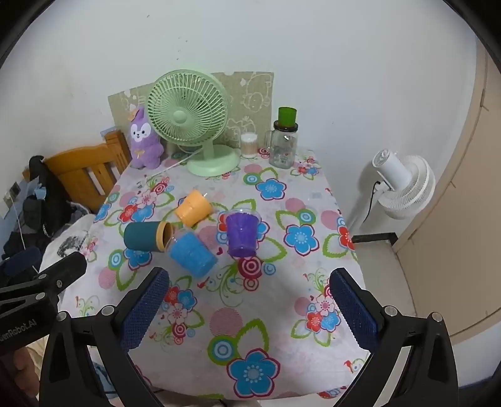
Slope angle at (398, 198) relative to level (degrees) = 61
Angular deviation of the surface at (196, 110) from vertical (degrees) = 3
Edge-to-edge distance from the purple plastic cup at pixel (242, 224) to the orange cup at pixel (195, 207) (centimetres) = 6
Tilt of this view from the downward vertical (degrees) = 45
